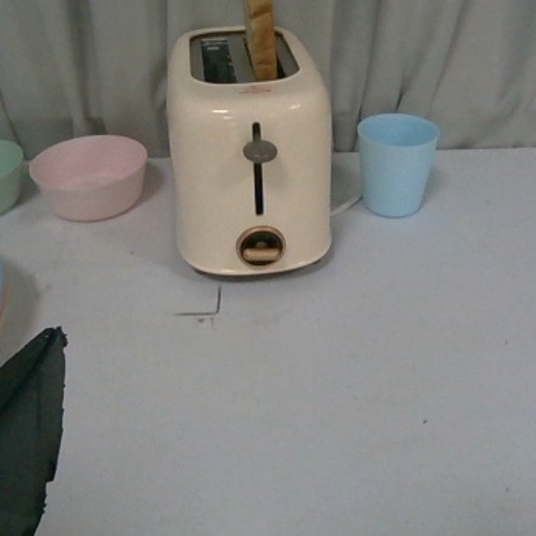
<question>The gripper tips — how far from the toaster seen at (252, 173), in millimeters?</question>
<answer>367</answer>
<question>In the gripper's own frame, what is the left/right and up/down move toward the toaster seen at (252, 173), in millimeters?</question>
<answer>6 left and 151 down</answer>
